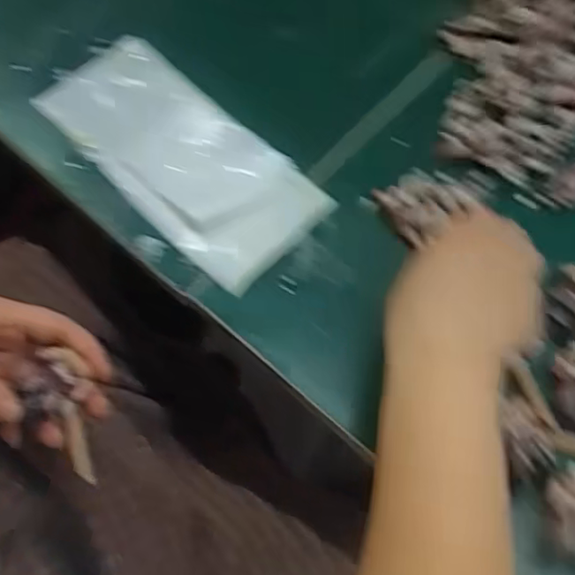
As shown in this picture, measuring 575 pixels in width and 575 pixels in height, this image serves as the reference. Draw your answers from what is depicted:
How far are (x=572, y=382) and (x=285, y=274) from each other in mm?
196

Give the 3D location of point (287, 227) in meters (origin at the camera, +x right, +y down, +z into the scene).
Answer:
(0.000, -0.042, 0.419)

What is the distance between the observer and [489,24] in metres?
0.488

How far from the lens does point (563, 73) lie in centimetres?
47.9

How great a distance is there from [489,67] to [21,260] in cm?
42.5

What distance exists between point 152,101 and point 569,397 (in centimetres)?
36.0

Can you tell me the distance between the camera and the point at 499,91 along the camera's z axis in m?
0.475

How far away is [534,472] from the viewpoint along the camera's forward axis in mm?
355

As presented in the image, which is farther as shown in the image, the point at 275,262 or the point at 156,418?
the point at 156,418

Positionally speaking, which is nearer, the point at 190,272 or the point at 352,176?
the point at 190,272

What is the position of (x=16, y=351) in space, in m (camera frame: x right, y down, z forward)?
(-0.166, 0.040, 0.367)

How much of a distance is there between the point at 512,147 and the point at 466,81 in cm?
7.2

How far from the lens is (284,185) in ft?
1.394

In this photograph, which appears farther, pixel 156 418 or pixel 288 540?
pixel 156 418

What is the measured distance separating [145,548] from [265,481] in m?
0.202

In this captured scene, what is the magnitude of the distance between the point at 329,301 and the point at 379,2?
0.292 meters

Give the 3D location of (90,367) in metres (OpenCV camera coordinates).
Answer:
(-0.122, 0.050, 0.370)

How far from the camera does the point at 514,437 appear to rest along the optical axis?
1.187 ft

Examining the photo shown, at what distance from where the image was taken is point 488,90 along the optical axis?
1.561 ft

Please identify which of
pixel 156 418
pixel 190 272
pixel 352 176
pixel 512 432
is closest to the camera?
pixel 512 432

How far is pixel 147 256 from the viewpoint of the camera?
412mm

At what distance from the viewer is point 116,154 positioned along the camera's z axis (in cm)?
43.8

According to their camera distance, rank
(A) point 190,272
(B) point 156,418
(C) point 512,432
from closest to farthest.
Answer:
(C) point 512,432 → (A) point 190,272 → (B) point 156,418
